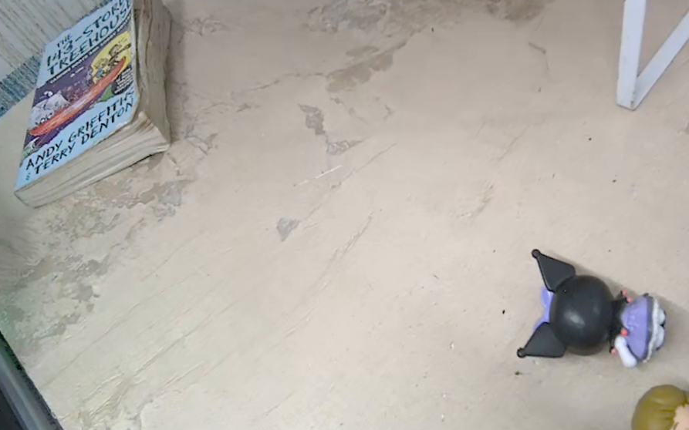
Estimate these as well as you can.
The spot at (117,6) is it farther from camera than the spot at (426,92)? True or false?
True
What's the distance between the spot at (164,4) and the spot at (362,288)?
My estimate is 425 millimetres.
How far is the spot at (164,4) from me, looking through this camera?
It's 602 millimetres away.
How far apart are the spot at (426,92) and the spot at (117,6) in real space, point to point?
Roughly 338 millimetres.
